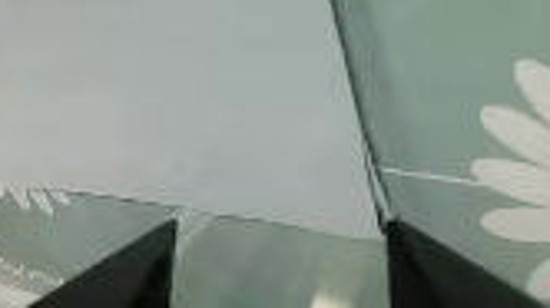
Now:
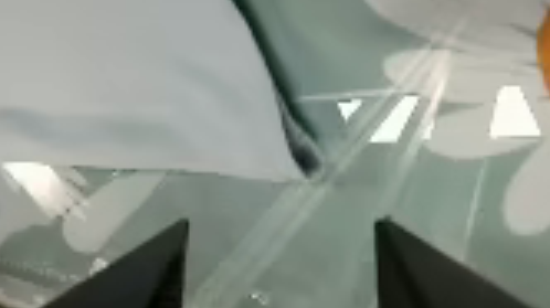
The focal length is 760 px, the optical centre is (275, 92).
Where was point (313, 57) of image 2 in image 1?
[411, 144]
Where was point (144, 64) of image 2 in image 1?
[228, 109]
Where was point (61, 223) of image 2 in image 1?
[35, 216]
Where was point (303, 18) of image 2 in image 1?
[417, 115]
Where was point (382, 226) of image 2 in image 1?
on the gripper
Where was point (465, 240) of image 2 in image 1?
hidden
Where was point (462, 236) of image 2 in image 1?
hidden
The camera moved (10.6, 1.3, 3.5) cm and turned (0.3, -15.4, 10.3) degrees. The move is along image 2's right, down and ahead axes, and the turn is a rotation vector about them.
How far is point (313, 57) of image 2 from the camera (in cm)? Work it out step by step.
In image 1: (411, 144)
Lens distortion: small
With the camera's turn undone = (411, 144) rotated by (-0.3, 15.4, -10.3) degrees = (646, 106)
Parallax in x = 646 − 313 = 333 px
Pixels from centre = 646 − 275 = 371 px
Depth = (focal length × move right − pixels from centre × move ahead) / parallax = (760 × 10.6 − 371 × 3.5) / 333 = (8056 − 1298.5) / 333 = 6757.5 / 333 = 20.3 cm
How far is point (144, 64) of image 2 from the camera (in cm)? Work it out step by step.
In image 1: (228, 109)
Lens distortion: small
With the camera's turn undone = (228, 109) rotated by (-0.3, 15.4, -10.3) degrees = (438, 103)
Parallax in x = 438 − 144 = 294 px
Pixels from centre = 438 − 275 = 163 px
Depth = (focal length × move right − pixels from centre × move ahead) / parallax = (760 × 10.6 − 163 × 3.5) / 294 = (8056 − 570.5) / 294 = 7485.5 / 294 = 25.5 cm
